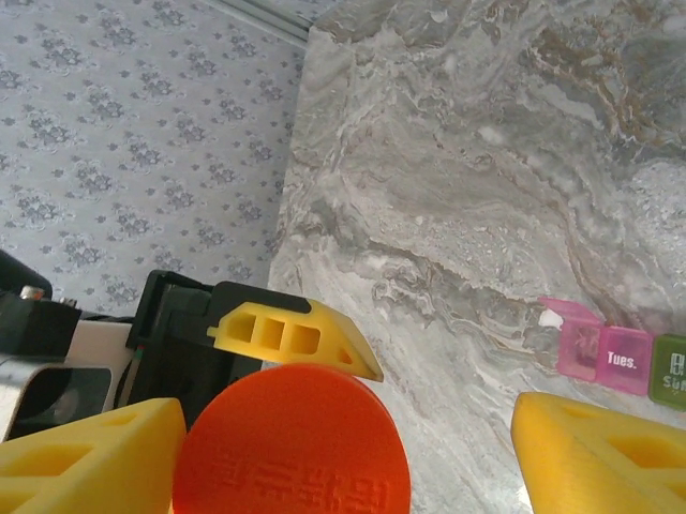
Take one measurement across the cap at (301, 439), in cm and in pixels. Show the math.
Physical span ~ 4.6 cm
Edge pixels: (185, 439), (400, 439)
Span in pixels = 400 - 185 = 215 px
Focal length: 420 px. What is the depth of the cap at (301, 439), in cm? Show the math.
Distance from the camera = focal length * physical span / span in pixels = 420 * 4.6 / 215 = 9.0 cm
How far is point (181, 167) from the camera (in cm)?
72.0
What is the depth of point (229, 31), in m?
0.736
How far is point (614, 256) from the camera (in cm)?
29.4
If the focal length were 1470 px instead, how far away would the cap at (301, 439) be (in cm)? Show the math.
Distance from the camera = focal length * physical span / span in pixels = 1470 * 4.6 / 215 = 31.5 cm
